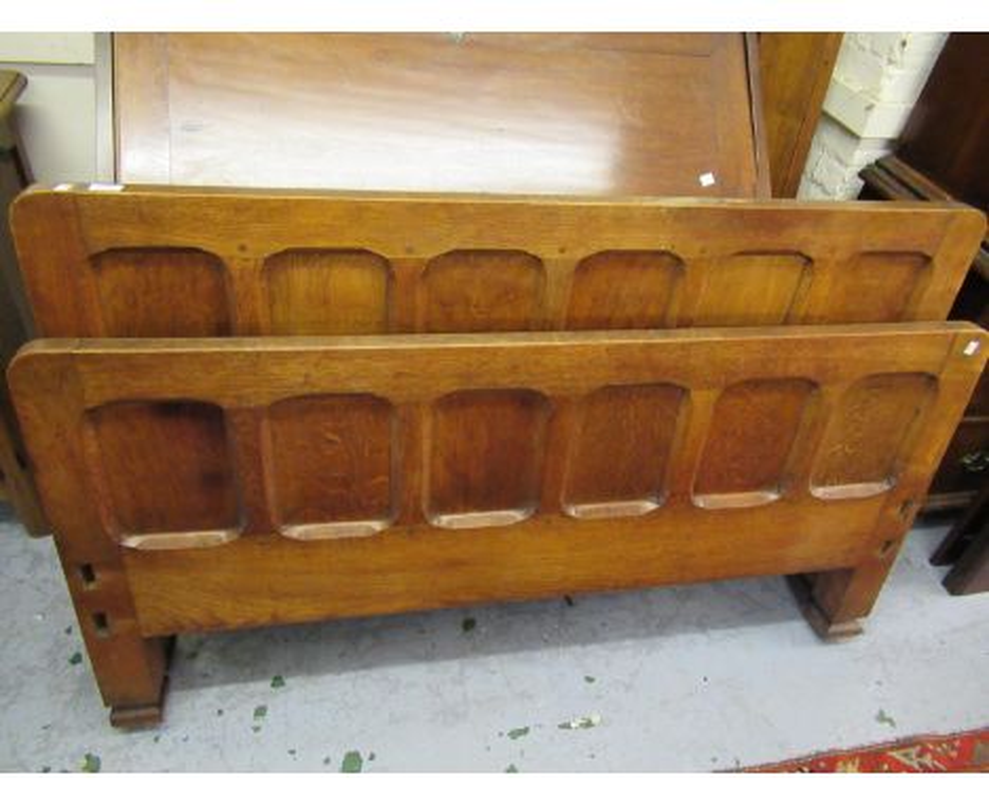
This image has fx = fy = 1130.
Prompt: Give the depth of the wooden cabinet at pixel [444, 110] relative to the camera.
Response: 1.72 m

